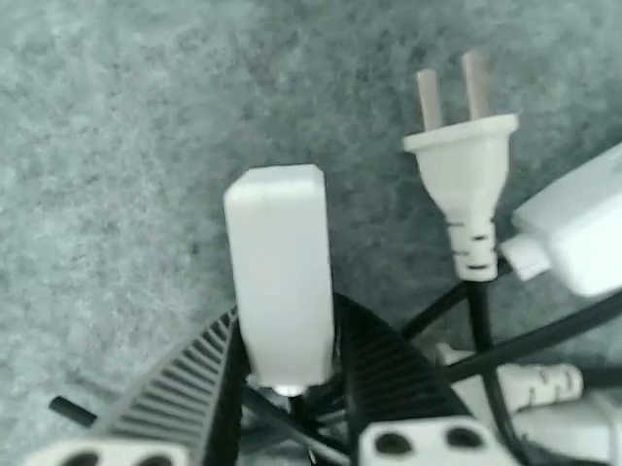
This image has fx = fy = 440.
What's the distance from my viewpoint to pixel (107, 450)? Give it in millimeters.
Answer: about 73 millimeters
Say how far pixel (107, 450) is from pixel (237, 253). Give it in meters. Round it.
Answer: about 0.05 meters
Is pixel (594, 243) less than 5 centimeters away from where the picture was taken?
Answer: no
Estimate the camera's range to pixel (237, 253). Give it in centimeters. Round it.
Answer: about 10 centimeters
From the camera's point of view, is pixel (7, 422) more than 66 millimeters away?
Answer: yes
